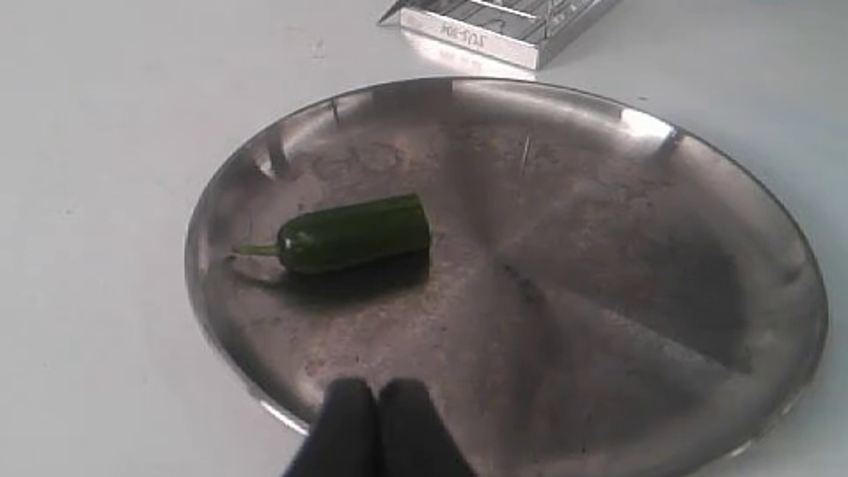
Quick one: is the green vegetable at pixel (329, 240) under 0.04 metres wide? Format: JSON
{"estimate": true}
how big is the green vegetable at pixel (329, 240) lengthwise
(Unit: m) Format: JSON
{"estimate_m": 0.071}
